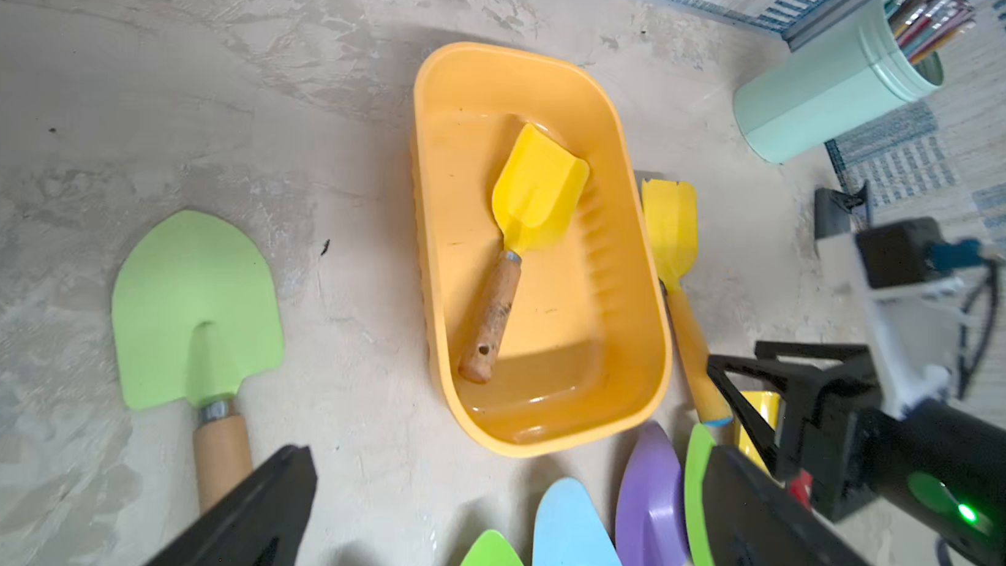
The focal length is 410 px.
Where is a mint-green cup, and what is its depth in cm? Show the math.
Position in the image: (850, 76)
Edges: (808, 43), (860, 124)
Size in pixels = sqrt((860 - 808)**2 + (124 - 43)**2) = 96 px
True size ~ 9.9 cm
Depth = focal length * true size / size in pixels = 410 * 9.9 / 96 = 42.3 cm
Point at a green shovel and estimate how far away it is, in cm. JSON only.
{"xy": [193, 310], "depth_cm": 22.3}
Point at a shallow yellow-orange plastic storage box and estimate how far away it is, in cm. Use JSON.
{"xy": [581, 372], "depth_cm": 31.6}
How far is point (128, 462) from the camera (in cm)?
19.8
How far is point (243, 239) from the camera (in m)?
0.245
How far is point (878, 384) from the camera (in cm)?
23.4
